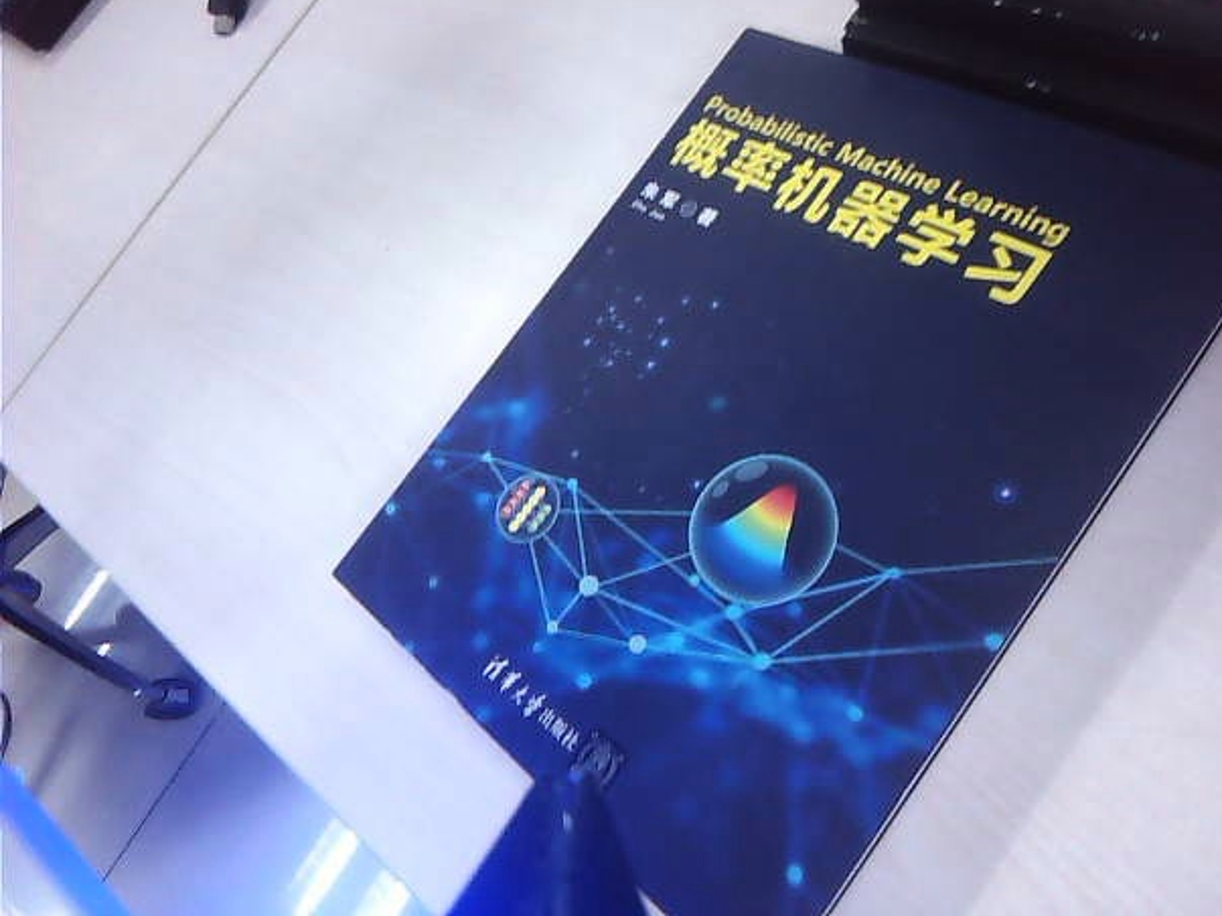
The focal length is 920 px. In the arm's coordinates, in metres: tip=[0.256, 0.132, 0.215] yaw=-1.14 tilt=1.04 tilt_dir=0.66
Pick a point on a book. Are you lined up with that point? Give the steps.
Book: at (740, 519)
Spot straight below the gripper: (868, 845)
Offset right in the picture ≈ -0.032 m
Offset up in the picture ≈ 0.091 m
Picture right, in the arm's axes = (cos(yaw), sin(yaw)) = (cos(-1.14), sin(-1.14)) = (0.418, -0.909)
Picture up, in the arm's axes = (-sin(yaw), cos(yaw)) = (0.909, 0.418)
Move = offset right × picture right + offset up × picture up = -0.032 × (0.418, -0.909) + 0.091 × (0.909, 0.418) = (0.069, 0.067) m
Target = tip + move = (0.256, 0.132) + (0.069, 0.067) = (0.325, 0.199) m
Distance to move = √(0.069² + 0.067²) = 0.096 m
Lined up (within 0.02 m)? 0.096 ≥ 0.02, so no
